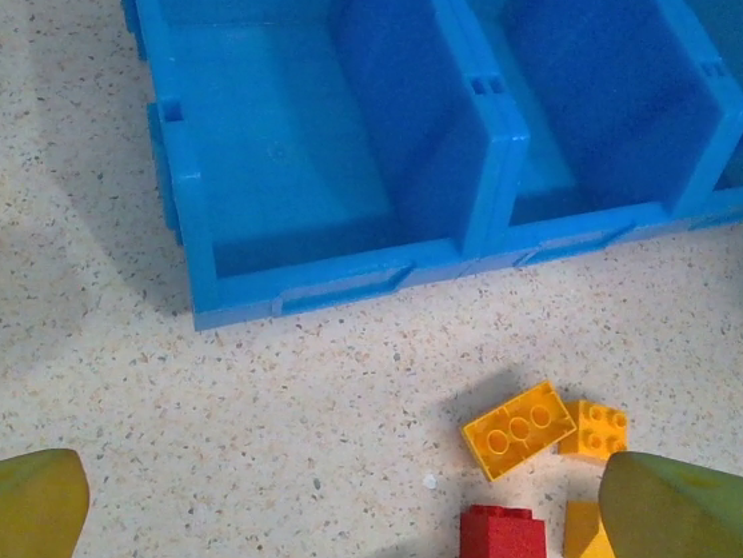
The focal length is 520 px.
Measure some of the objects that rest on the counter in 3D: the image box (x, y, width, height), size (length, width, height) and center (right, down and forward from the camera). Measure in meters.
- yellow toy block: [462, 382, 114, 99]; [0.061, 0.032, 0.022]; [0.081, 0.087, 0.301] m

